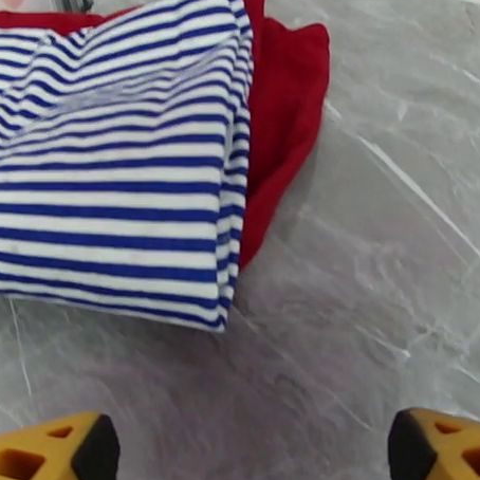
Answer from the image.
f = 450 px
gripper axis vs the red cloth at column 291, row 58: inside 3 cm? No
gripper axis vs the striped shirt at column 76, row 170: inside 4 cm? No
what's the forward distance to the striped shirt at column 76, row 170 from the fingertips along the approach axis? Around 9.7 cm forward.
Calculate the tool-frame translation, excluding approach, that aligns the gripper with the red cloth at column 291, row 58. It's 2.2 cm right and 4.8 cm up in the gripper's frame.
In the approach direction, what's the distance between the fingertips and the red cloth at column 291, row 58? Looks like 23.3 cm.
